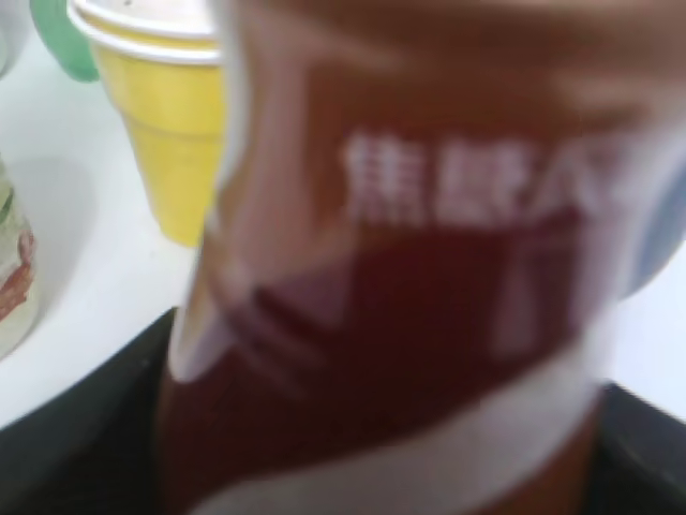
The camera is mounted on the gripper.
<question>Give me the depth of the point at [224, 115].</question>
<answer>14.4 cm</answer>
<question>what is distance of the point at [117, 442] to the camera</question>
<answer>7.8 cm</answer>
<question>I want to know how far the point at [669, 482] is from the camera.</question>
<answer>6.1 cm</answer>
<question>As seen in the photo, which lies farther from the camera: the point at [69, 289] or the point at [60, 116]?</question>
<answer>The point at [60, 116]</answer>
<question>Camera-to-point at [170, 140] range?</question>
<answer>15.1 cm</answer>
